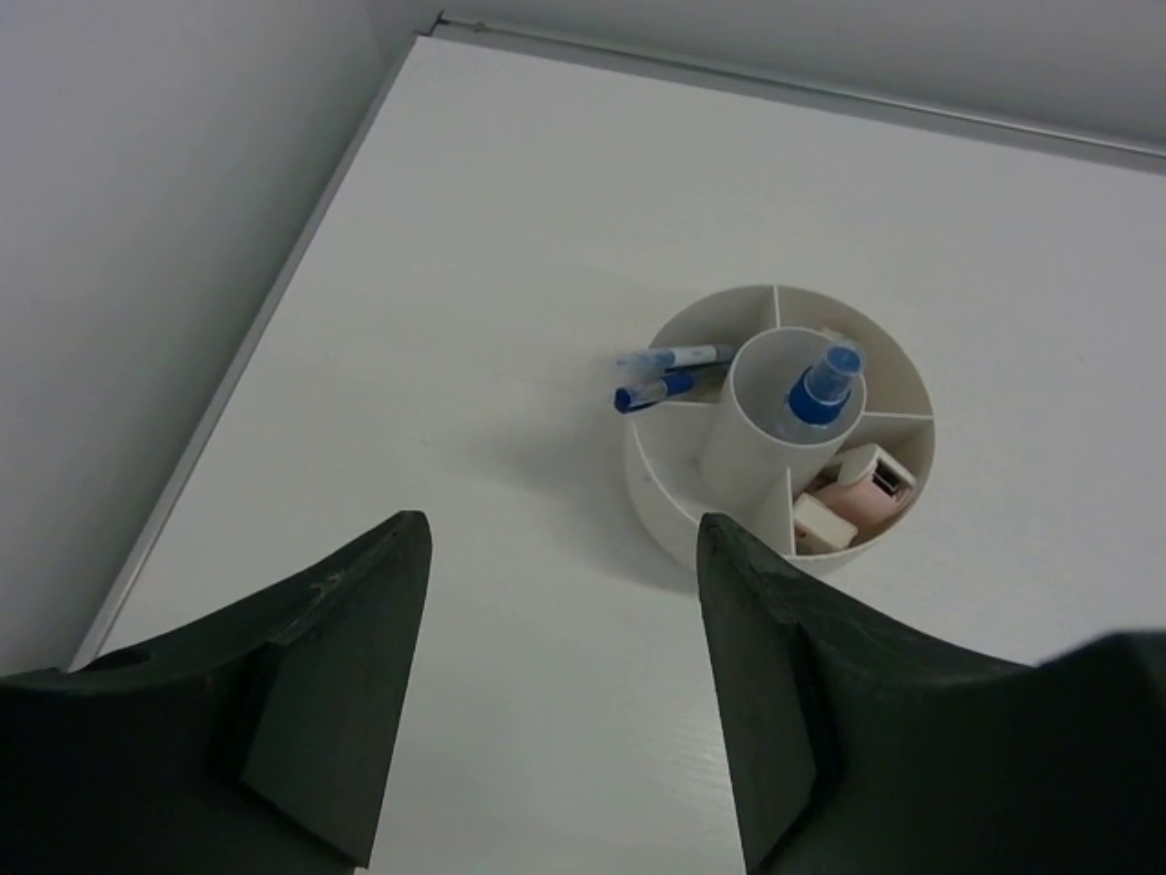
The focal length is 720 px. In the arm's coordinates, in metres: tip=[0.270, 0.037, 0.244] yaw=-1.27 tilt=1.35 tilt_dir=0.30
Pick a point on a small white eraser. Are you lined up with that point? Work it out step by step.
Small white eraser: at (820, 529)
Spot straight below the gripper: (568, 690)
Error right in the image ≈ 0.115 m
Error up in the image ≈ 0.060 m
Image right, in the arm's axes = (cos(yaw), sin(yaw)) = (cos(-1.27), sin(-1.27)) = (0.296, -0.955)
Image up, in the arm's axes = (-sin(yaw), cos(yaw)) = (0.955, 0.296)
Move = error right * image right + error up * image up = 0.115 * (0.296, -0.955) + 0.060 * (0.955, 0.296) = (0.091, -0.092) m
New position = tip + move = (0.270, 0.037) + (0.091, -0.092) = (0.361, -0.055) m
Distance to move = sqrt(0.091^2 + (-0.092)^2) = 0.129 m
Lined up (within 0.02 m)? 0.129 >= 0.02, so no
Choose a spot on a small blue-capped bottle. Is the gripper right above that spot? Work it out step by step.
Small blue-capped bottle: at (820, 392)
Spot straight below the gripper: (568, 690)
Error right in the image ≈ 0.104 m
Error up in the image ≈ 0.100 m
Image right, in the arm's axes = (cos(yaw), sin(yaw)) = (cos(-1.27), sin(-1.27)) = (0.296, -0.955)
Image up, in the arm's axes = (-sin(yaw), cos(yaw)) = (0.955, 0.296)
Move = error right * image right + error up * image up = 0.104 * (0.296, -0.955) + 0.100 * (0.955, 0.296) = (0.126, -0.070) m
New position = tip + move = (0.270, 0.037) + (0.126, -0.070) = (0.396, -0.033) m
Distance to move = sqrt(0.126^2 + (-0.070)^2) = 0.144 m
Lined up (within 0.02 m)? 0.144 >= 0.02, so no
